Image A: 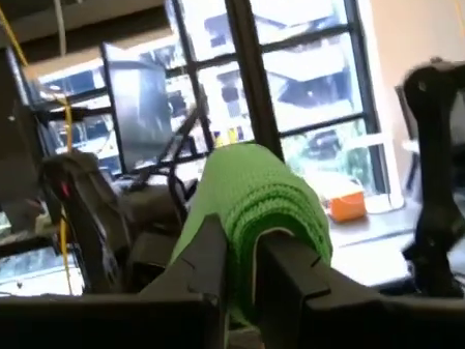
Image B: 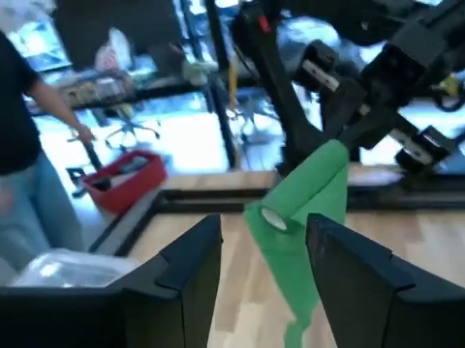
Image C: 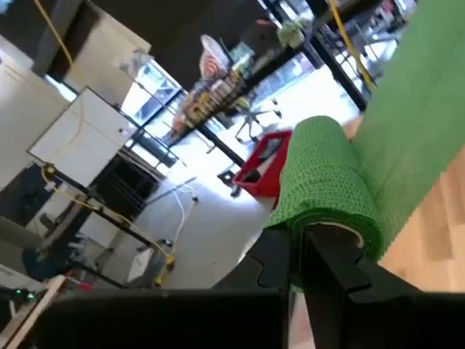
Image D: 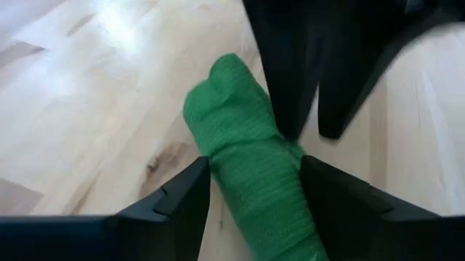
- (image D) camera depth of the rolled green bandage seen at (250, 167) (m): 0.10
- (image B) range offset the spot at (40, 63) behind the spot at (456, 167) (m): 3.07
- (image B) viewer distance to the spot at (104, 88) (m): 2.23
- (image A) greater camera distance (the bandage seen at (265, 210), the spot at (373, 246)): spot at (373, 246)
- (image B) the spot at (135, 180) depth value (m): 2.51
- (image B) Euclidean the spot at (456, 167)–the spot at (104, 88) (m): 2.19
